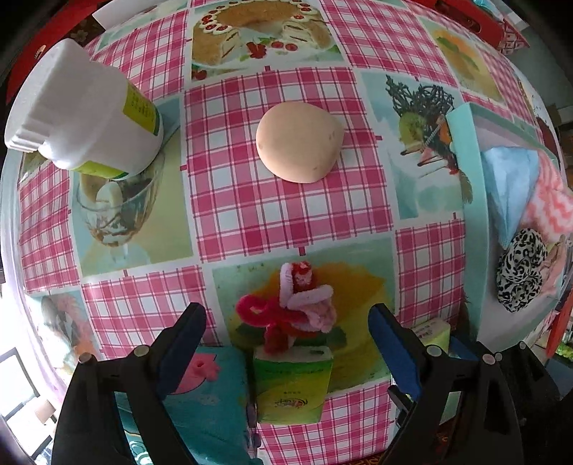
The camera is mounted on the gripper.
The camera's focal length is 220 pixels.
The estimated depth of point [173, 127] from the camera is 11.9 centimetres.
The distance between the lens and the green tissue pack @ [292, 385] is 11.4 centimetres.
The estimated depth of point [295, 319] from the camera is 11.0 centimetres.
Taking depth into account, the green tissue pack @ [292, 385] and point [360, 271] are 8.2 centimetres apart.
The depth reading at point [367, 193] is 12.7 centimetres.
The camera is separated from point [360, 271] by 13.1 centimetres.
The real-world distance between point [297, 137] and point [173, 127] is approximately 8.6 centimetres.
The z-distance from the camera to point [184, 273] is 12.7 centimetres.
